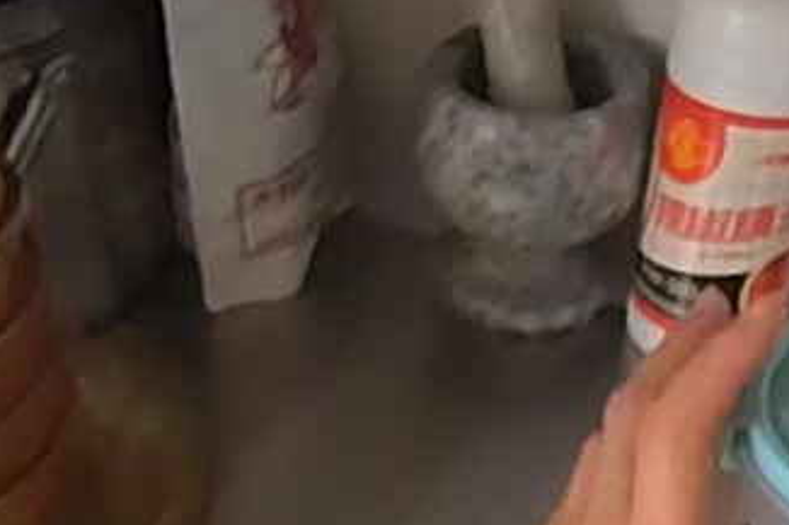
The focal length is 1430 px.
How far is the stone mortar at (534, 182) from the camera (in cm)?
62.5
